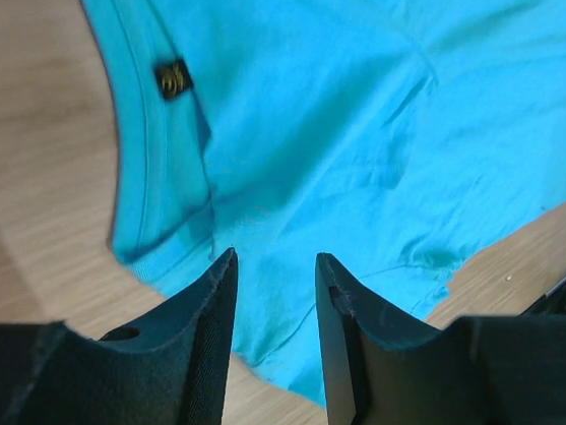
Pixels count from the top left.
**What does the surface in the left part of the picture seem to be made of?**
It seems to be made of wood or a wood-look material.

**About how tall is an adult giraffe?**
Around 4.5 to 5.5 metres

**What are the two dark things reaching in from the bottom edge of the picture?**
Gripper fingers

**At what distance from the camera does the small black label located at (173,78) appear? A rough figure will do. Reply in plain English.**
The z-distance from the camera to the small black label located at (173,78) is 19 cm.

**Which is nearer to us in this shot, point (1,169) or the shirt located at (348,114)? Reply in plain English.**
Comparing how far point (1,169) and the shirt located at (348,114) are from the camera, the nearer is point (1,169).

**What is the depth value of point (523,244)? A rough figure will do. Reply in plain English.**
Looking through the camera, point (523,244) is about 49 cm away.

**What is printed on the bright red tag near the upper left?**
The tag there is black or very dark, not bright red, and no print on it can be made out.

